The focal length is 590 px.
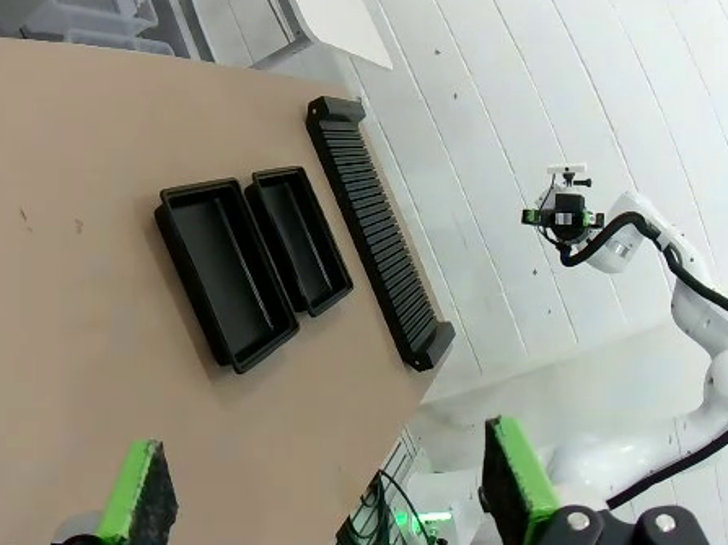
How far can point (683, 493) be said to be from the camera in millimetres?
2028

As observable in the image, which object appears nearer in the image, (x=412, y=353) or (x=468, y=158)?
(x=412, y=353)

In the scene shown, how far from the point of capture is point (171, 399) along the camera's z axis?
488mm

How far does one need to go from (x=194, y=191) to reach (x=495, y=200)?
5.500ft

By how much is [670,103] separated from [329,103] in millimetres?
1457

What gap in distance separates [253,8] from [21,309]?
229.6 centimetres

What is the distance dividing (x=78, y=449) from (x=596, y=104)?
1.98 meters

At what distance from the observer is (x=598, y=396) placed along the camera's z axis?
198.9cm

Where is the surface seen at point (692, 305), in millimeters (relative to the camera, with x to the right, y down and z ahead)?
(532, 55, 849)

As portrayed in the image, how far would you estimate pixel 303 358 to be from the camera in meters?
0.70

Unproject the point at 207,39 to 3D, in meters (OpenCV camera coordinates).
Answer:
(-0.696, -1.042, 2.432)

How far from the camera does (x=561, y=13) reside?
189.0 centimetres

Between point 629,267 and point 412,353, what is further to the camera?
point 629,267

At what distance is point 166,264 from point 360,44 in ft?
3.52

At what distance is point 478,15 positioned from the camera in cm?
200.7

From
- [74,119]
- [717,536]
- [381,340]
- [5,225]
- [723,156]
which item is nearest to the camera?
[5,225]

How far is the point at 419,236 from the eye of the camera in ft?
7.29

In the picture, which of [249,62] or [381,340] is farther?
[249,62]

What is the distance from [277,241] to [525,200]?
155.2cm

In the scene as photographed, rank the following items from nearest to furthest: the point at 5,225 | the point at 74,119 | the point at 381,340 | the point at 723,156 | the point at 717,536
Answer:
the point at 5,225 → the point at 74,119 → the point at 381,340 → the point at 723,156 → the point at 717,536

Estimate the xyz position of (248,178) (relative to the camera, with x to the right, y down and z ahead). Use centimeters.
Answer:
(-14.5, -11.9, 72.4)

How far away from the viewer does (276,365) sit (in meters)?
0.65

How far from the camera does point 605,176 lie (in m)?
1.95
